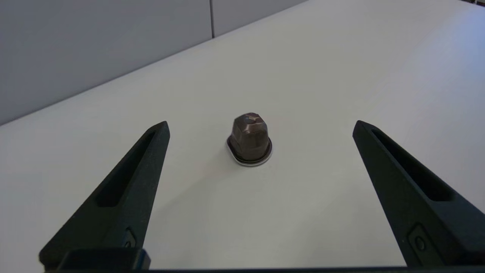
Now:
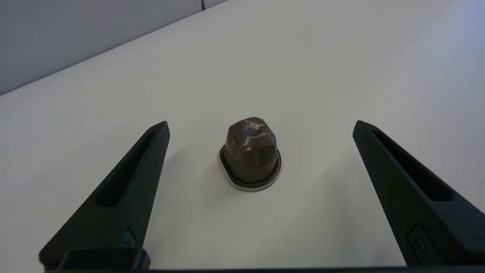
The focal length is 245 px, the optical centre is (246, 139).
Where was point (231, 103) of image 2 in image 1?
[235, 108]
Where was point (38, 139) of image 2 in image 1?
[90, 131]
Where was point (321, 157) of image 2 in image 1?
[302, 146]
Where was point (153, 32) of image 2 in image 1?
[173, 54]
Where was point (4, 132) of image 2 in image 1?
[65, 126]
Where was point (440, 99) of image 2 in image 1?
[395, 106]
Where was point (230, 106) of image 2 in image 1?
[234, 110]
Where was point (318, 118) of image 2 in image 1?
[301, 119]
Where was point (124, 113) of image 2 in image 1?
[153, 114]
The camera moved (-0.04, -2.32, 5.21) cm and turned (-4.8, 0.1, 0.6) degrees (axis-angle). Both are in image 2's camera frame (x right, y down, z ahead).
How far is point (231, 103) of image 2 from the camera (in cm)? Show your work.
Match in image 1: (235, 108)
Lens distortion: small
Corrected for the turn = (235, 108) rotated by (4.8, -0.1, -0.6) degrees = (234, 87)
Parallax in y = 87 − 103 = -16 px
Pixels from centre = 87 − 139 = -52 px
Depth = (focal length × move down − pixels from centre × move ahead) ÷ parallax = (245 × (-2.32) − (-52) × 5.21) ÷ (-16) = (-568.4 − (-270.92)) ÷ (-16) = -297.48 ÷ (-16) = 18.6 cm
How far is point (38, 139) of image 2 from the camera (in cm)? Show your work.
Match in image 1: (90, 131)
Lens distortion: small
Corrected for the turn = (90, 131) rotated by (4.8, -0.1, -0.6) degrees = (88, 112)
Parallax in x = 88 − 38 = 50 px
Pixels from centre = 88 − 246 = -158 px
Depth = (focal length × move right − pixels from centre × move ahead) ÷ parallax = (245 × (-0.04) − (-158) × 5.21) ÷ 50 = (-9.8 − (-823.18)) ÷ 50 = 813.38 ÷ 50 = 16.3 cm
